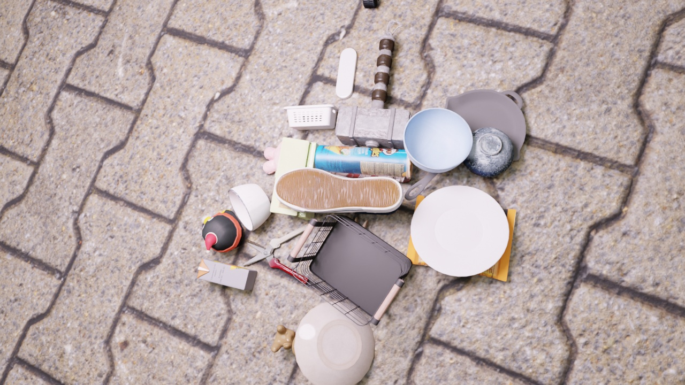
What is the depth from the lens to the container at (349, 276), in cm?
108.5
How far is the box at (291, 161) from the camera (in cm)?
117.7
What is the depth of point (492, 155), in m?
1.050
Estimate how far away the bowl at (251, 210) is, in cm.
119.9
